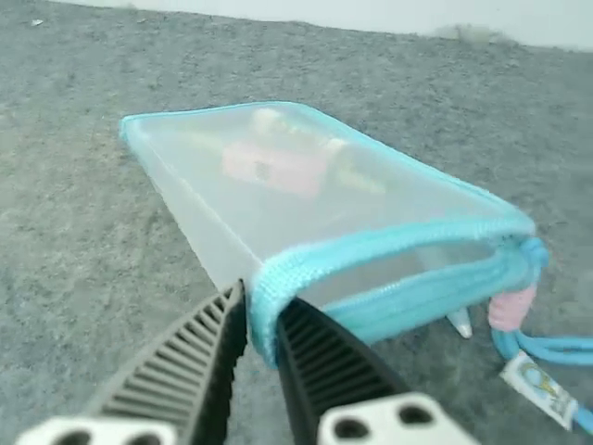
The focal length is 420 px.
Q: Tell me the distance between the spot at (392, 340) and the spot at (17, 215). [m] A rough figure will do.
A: Around 0.22 m
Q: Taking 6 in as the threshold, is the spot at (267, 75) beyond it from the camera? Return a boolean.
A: True
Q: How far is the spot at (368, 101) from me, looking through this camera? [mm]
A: Around 301 mm
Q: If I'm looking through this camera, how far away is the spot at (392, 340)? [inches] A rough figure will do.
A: Around 8 in
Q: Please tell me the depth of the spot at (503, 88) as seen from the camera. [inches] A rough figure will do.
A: Around 12 in
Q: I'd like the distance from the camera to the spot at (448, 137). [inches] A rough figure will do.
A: Around 11 in
